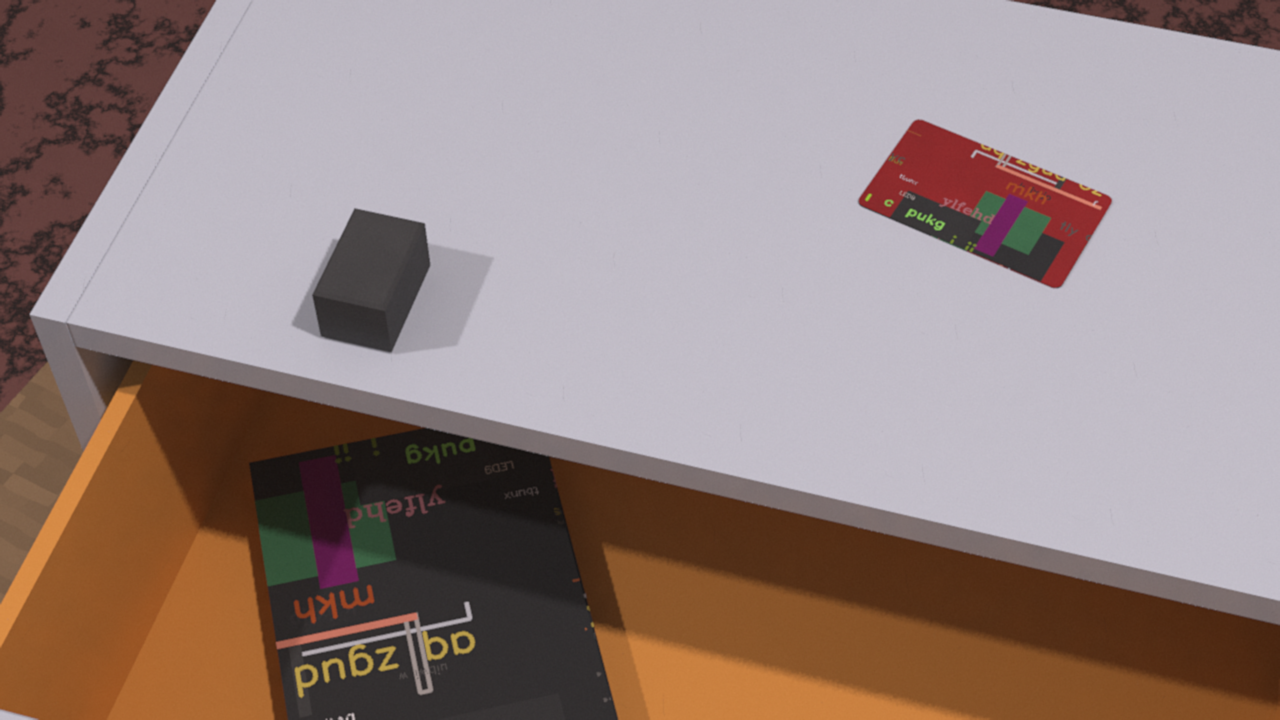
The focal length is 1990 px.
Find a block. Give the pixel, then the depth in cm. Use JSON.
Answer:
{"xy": [372, 280], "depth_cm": 71.9}

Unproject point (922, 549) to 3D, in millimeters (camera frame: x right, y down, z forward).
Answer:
(123, 83, 867)

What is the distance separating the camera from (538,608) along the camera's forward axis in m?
0.829

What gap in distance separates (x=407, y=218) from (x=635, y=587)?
19.5 centimetres

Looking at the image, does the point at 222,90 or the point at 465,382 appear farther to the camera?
the point at 222,90

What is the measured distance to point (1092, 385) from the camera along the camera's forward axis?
2.374ft

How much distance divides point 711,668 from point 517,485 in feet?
0.383

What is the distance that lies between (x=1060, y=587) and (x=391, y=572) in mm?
286

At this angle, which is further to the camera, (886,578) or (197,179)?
(886,578)

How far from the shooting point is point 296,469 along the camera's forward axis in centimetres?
87.1

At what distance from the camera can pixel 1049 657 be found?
2.738ft

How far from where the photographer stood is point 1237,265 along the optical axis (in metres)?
0.758

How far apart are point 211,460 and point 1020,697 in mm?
361

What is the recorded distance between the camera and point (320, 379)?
72.6cm

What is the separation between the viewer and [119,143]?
8.030ft

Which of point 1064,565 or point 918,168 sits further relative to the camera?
point 918,168

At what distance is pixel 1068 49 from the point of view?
829mm

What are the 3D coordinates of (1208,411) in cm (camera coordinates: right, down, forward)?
(20.5, 1.9, 71.6)
